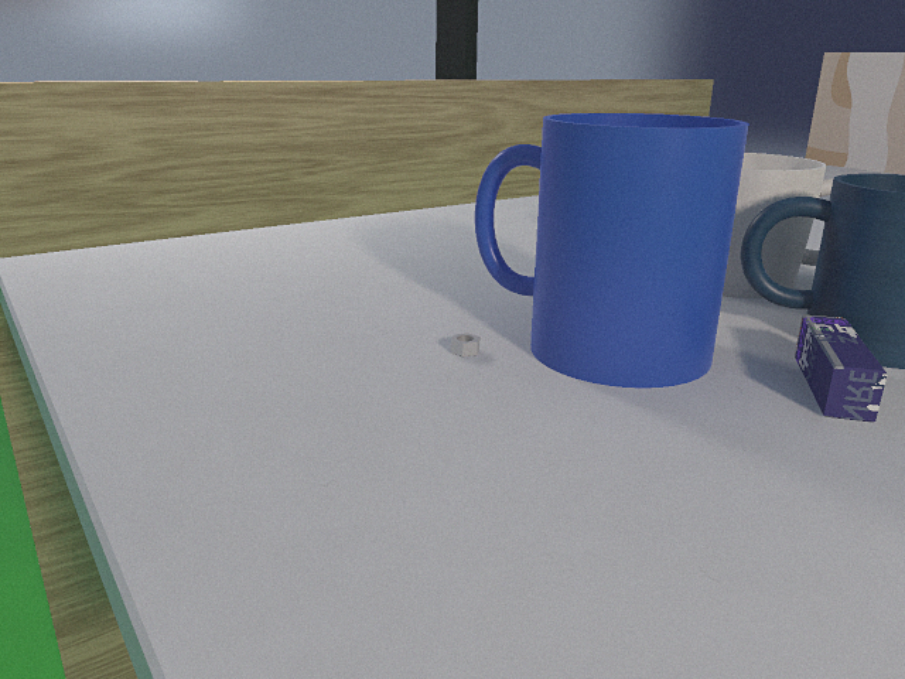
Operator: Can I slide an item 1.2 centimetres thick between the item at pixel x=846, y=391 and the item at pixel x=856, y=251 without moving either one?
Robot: No.
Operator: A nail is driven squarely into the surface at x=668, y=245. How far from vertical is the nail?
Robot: 90 deg.
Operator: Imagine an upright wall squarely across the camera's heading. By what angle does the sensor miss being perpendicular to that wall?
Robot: 69 deg.
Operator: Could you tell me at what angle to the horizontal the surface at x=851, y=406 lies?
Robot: 90 deg.
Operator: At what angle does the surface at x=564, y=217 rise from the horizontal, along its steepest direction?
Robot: 90 deg.
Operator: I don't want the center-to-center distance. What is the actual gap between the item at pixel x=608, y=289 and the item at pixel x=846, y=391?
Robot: 3.9 centimetres.
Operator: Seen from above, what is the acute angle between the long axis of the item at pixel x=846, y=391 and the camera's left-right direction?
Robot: 76 deg.
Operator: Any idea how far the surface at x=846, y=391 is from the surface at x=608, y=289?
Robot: 9.9 centimetres.
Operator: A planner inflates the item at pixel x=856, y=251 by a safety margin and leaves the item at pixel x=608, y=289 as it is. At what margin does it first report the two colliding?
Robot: 3.1 centimetres.
